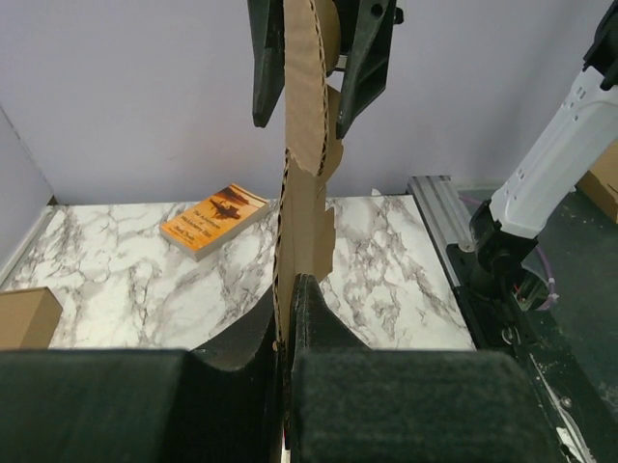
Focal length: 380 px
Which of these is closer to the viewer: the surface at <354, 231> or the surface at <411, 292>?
the surface at <411, 292>
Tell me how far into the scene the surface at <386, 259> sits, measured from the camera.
647 millimetres
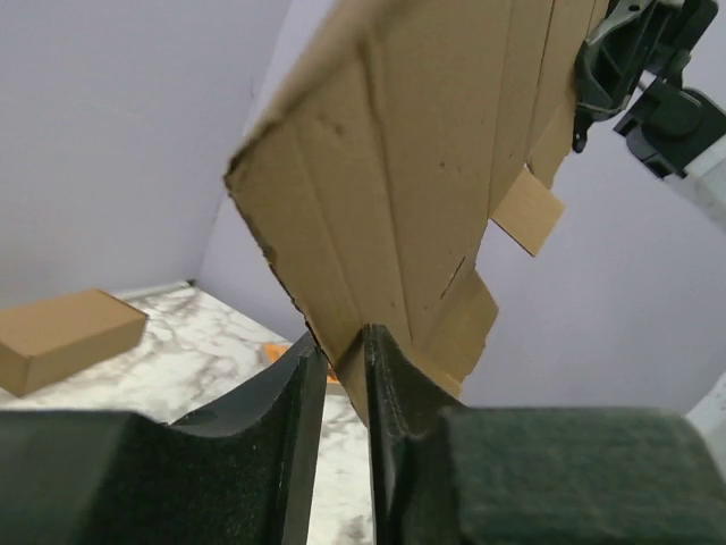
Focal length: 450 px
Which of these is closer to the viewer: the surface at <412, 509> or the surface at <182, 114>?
the surface at <412, 509>
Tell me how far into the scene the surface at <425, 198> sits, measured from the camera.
155 millimetres
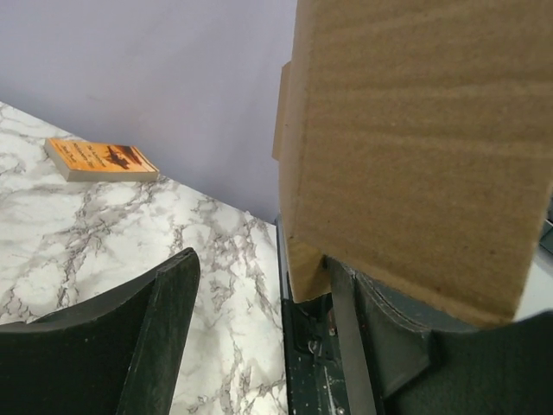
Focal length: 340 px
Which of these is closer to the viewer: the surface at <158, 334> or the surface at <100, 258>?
the surface at <158, 334>
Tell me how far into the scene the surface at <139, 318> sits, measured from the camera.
85 millimetres
